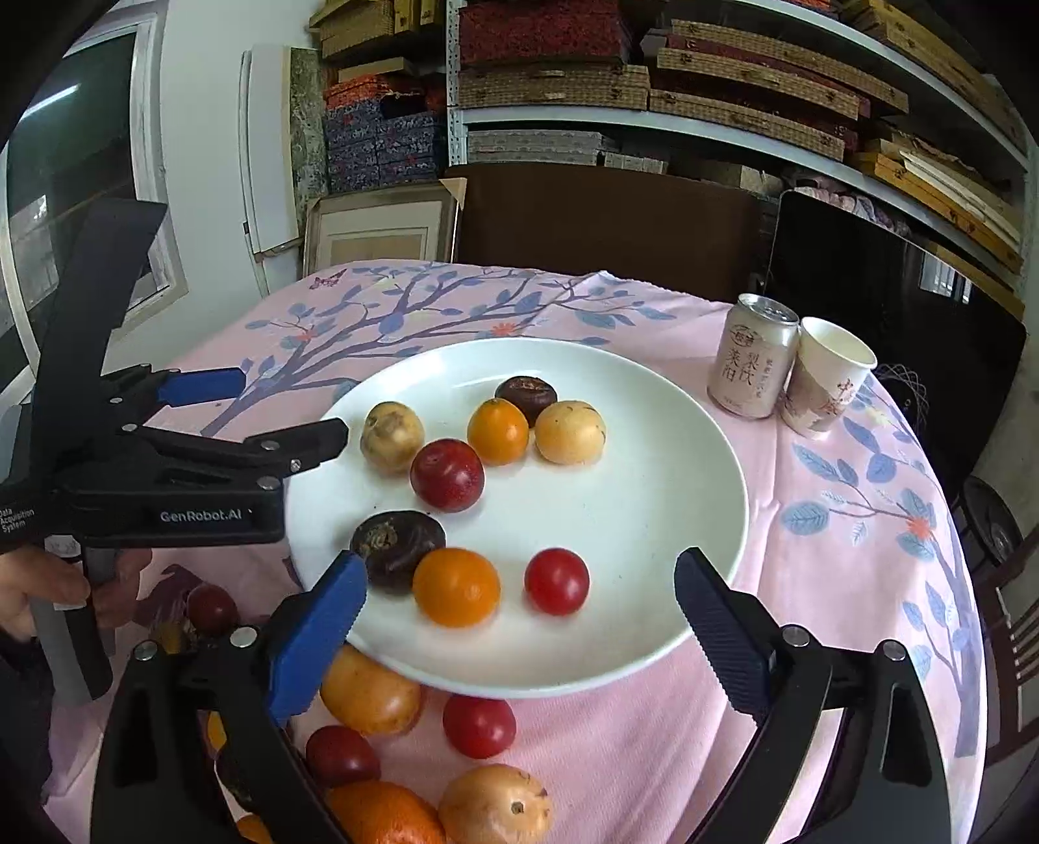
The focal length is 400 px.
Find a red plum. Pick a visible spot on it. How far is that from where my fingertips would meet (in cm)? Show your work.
Where the fingertips would meet: at (525, 553), depth ≈ 12.9 cm
Red plum: at (447, 474), depth ≈ 19.7 cm
Ahead = object depth - fingertip depth = 19.7 - 12.9 = 6.8 cm
Right of the fingertips ≈ -3.8 cm
Down from the fingertips ≈ -2.1 cm
Distance = sqrt(ahead^2 + right^2 + down^2) = sqrt(6.8^2 + (-3.8)^2 + (-2.1)^2) = 8.1 cm
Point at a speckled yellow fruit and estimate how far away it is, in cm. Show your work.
Location: (392, 436)
Edges: (373, 468), (408, 406)
Apparent span = sqrt((408 - 373)^2 + (468 - 406)^2) = 71 px
Actual span ≈ 4.2 cm
Distance from the camera = focal length * actual span / apparent span = 400 * 4.2 / 71 = 23.7 cm
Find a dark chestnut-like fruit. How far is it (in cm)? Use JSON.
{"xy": [395, 541], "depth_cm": 17.8}
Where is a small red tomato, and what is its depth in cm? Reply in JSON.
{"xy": [557, 581], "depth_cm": 16.1}
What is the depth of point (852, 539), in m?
0.19
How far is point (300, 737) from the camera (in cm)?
12.5
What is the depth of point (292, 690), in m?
0.06
